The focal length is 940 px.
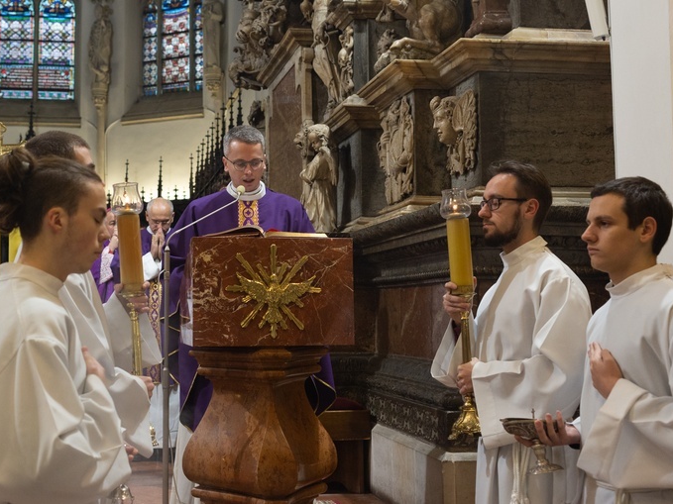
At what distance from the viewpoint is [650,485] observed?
2.63 metres

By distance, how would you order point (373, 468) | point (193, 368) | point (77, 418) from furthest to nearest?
point (373, 468)
point (193, 368)
point (77, 418)

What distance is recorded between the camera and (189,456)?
12.2ft

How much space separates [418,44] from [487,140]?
3.28 ft

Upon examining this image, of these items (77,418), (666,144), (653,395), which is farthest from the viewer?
(666,144)

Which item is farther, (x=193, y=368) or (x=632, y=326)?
(x=193, y=368)

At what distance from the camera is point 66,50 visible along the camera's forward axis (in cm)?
2326

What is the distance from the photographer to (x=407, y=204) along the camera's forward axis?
246 inches

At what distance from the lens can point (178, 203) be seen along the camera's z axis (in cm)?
1843

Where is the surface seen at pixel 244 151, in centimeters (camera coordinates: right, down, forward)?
(-49, -53, 496)

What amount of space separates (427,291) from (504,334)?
2.21m

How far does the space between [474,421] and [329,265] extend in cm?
88

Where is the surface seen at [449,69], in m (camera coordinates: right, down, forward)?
(0.71, -1.15, 5.94)

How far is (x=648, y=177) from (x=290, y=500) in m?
1.99

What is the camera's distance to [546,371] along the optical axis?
3254 millimetres

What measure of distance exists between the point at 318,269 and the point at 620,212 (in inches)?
48.0

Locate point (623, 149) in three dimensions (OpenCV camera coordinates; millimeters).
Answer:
(1271, -456, 4177)

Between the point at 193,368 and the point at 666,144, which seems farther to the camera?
the point at 193,368

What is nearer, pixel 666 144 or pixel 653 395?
pixel 653 395

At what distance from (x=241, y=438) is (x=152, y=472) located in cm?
410

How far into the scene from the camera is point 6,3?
2324cm

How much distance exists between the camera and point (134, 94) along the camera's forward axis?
2255 cm

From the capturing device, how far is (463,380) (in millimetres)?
3311
